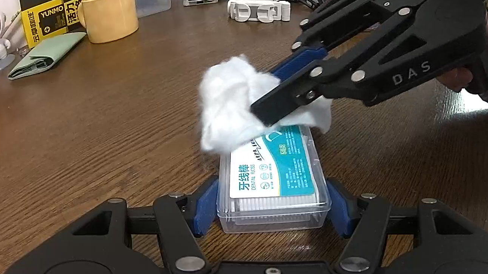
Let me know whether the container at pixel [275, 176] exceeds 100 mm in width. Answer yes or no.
No

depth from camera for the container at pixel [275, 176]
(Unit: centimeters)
Roughly 14.5 cm from the viewpoint.

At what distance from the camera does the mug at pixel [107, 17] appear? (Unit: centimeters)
36.4 cm or so.

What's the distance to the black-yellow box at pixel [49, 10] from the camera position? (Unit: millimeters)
I'd estimate 400 mm.

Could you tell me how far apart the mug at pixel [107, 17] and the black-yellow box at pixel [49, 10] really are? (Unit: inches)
Roughly 8.0 in.

